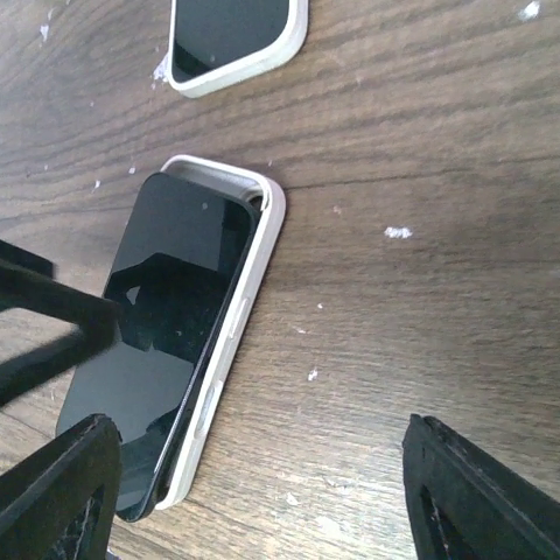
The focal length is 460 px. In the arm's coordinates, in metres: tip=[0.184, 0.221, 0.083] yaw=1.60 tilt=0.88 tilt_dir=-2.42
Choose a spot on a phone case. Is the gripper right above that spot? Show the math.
Phone case: at (229, 180)
Going straight down, the gripper lands at: (394, 416)
Gap right in the image ~ -0.066 m
Gap up in the image ~ 0.097 m
Image right, in the arm's axes = (cos(yaw), sin(yaw)) = (cos(1.60), sin(1.60)) = (-0.029, 1.000)
Image up, in the arm's axes = (-sin(yaw), cos(yaw)) = (-1.000, -0.029)
Move = gap right * image right + gap up * image up = -0.066 * (-0.029, 1.000) + 0.097 * (-1.000, -0.029) = (-0.095, -0.069) m
Target = tip + move = (0.184, 0.221) + (-0.095, -0.069) = (0.089, 0.152) m
Length of the move = sqrt((-0.095)**2 + (-0.069)**2) = 0.117 m
Lined up (within 0.02 m)? 0.117 >= 0.02, so no
